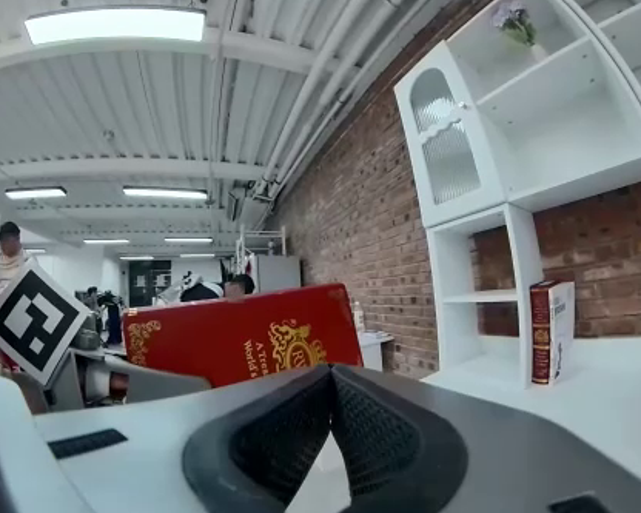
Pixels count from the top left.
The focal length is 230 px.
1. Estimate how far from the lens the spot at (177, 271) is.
4.539 metres
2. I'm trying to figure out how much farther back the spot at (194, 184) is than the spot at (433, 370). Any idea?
2.433 metres
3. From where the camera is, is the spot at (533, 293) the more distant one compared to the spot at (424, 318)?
No
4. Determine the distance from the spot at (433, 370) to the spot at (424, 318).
0.283 metres
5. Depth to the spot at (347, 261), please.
1.870 metres
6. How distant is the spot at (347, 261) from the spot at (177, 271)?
4.216 metres
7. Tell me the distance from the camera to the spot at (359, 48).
1.153 metres
